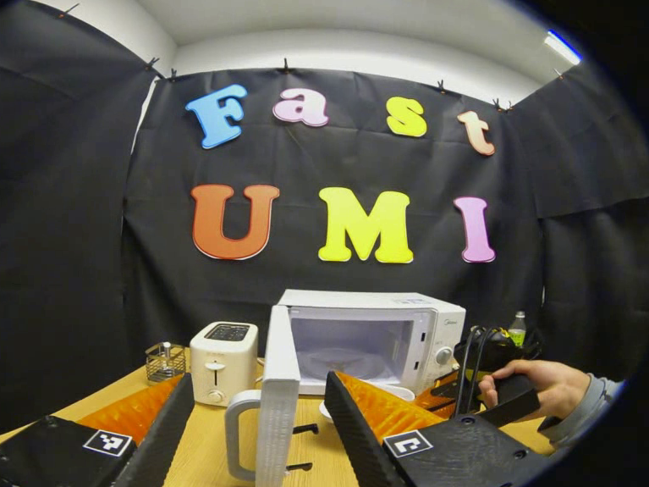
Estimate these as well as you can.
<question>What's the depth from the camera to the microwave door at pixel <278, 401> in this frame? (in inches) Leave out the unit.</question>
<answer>6.9</answer>
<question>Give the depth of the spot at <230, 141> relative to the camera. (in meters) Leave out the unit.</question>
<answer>0.946</answer>
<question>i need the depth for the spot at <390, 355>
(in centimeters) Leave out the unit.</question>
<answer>61.9</answer>
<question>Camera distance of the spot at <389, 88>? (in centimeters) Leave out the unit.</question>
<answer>107.2</answer>
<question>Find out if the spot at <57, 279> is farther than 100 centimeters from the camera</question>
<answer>no</answer>
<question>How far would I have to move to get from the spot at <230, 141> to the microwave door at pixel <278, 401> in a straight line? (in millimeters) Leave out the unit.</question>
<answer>1030</answer>
